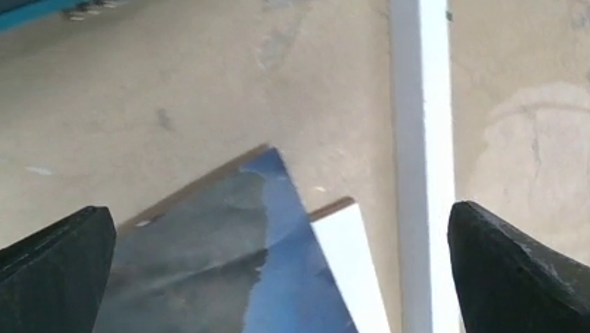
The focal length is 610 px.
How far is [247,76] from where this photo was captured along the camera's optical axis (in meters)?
0.28

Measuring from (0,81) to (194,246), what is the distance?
0.10 m

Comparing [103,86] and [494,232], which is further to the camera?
[103,86]

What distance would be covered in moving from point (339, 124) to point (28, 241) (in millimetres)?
207

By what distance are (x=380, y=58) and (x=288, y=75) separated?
0.06 meters

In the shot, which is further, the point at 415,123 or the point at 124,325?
the point at 415,123

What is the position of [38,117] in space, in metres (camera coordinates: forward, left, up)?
(0.240, 0.101, 0.019)

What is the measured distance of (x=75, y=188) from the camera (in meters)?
0.25

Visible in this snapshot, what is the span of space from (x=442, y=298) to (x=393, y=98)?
0.350 feet

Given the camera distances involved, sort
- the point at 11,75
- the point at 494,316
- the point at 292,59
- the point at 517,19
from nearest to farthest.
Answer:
the point at 494,316 < the point at 11,75 < the point at 292,59 < the point at 517,19

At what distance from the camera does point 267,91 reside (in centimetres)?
28.5

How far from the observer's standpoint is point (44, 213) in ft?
0.81

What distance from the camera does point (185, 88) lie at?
26.7cm

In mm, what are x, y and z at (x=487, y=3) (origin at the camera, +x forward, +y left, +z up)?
(345, -113, 95)

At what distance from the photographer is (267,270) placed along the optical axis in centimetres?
29.3

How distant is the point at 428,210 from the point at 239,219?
95 mm

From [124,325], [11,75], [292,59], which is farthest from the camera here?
[292,59]

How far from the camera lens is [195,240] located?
275 millimetres

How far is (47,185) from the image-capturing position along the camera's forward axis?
245mm

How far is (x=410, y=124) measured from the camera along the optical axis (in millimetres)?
308

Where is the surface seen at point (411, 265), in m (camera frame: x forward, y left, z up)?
(0.323, -0.061, -0.052)

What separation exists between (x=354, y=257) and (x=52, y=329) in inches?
8.49

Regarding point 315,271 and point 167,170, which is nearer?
point 167,170
